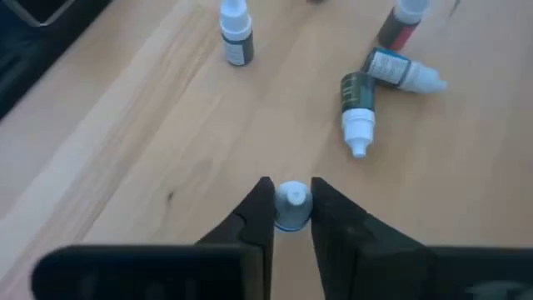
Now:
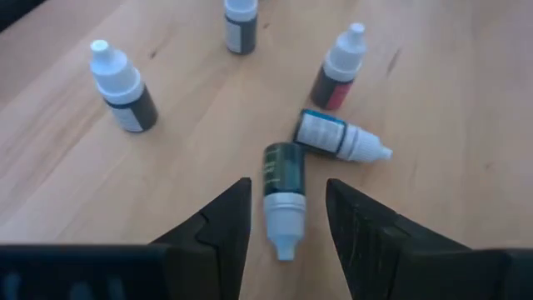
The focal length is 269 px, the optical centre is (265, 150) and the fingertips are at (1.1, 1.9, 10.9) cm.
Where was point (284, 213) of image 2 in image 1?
[359, 122]
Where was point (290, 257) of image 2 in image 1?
[362, 153]
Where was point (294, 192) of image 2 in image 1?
[367, 109]
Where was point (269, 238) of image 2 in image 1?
[346, 141]
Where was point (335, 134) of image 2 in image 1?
[399, 70]
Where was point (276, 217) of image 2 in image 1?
[352, 125]
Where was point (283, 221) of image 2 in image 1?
[357, 128]
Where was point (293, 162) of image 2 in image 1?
[366, 87]
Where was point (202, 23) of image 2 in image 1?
out of view
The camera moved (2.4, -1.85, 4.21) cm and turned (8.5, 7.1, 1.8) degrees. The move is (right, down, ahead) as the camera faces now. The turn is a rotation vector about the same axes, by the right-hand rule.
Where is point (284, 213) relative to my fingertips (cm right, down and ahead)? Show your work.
In image 1: (359, 122)
Lens distortion: small
Corrected for the turn = (359, 122) rotated by (-8.5, -7.1, -1.8) degrees = (322, 160)
Disparity in y = 160 − 213 = -53 px
Pixels from centre = 160 − 150 = 10 px
Depth = (focal length × move down − pixels from centre × move ahead) ÷ disparity = (269 × (-1.85) − 10 × 4.21) ÷ (-53) = (-497.65 − 42.1) ÷ (-53) = -539.75 ÷ (-53) = 10.2 cm
Right of the camera = (x − centre x) × depth ÷ focal length = (284 − 265) × 10.2 ÷ 269 = 0.7 cm
Down from the camera = (y − centre y) × depth ÷ focal length = (213 − 150) × 10.2 ÷ 269 = 2.4 cm
From the fingertips = (right, down, depth) − fingertips = (0.7, 2.4, 10.2) − (1.1, 1.9, 10.9) = (-0.4, 0.5, -0.7) cm
Between the fingers? yes
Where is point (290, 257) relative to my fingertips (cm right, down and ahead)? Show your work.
In image 1: (362, 153)
Lens distortion: small
Corrected for the turn = (362, 153) rotated by (-8.5, -7.1, -1.8) degrees = (327, 190)
Disparity in y = 190 − 257 = -67 px
Pixels from centre = 190 − 150 = 40 px
Depth = (focal length × move down − pixels from centre × move ahead) ÷ disparity = (269 × (-1.85) − 40 × 4.21) ÷ (-67) = (-497.65 − 168.4) ÷ (-67) = -666.05 ÷ (-67) = 9.9 cm
Right of the camera = (x − centre x) × depth ÷ focal length = (290 − 265) × 9.9 ÷ 269 = 0.9 cm
Down from the camera = (y − centre y) × depth ÷ focal length = (257 − 150) × 9.9 ÷ 269 = 3.9 cm
From the fingertips = (right, down, depth) − fingertips = (0.9, 3.9, 9.9) − (1.1, 1.9, 10.9) = (-0.2, 2.0, -1.0) cm
Between the fingers? maybe
